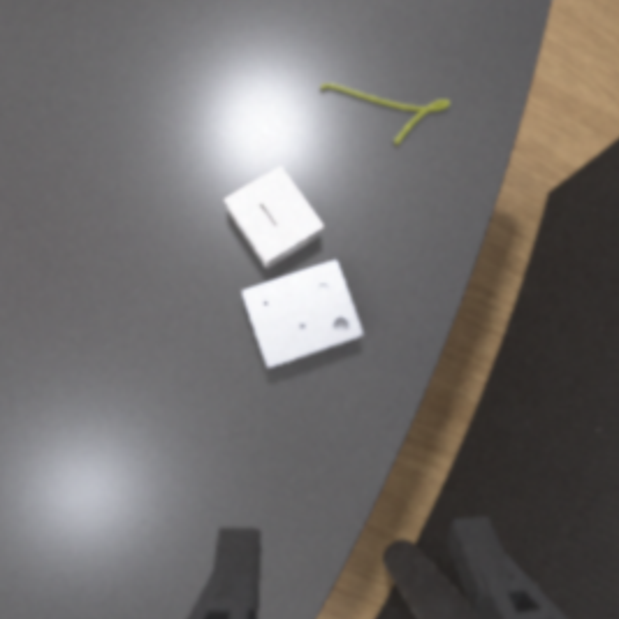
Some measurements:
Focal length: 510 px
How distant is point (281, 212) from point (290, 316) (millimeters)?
~90mm
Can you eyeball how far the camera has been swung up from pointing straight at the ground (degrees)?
~10 degrees
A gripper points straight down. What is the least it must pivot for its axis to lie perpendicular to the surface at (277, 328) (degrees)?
~0 degrees
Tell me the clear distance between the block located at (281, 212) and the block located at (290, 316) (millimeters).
~17mm
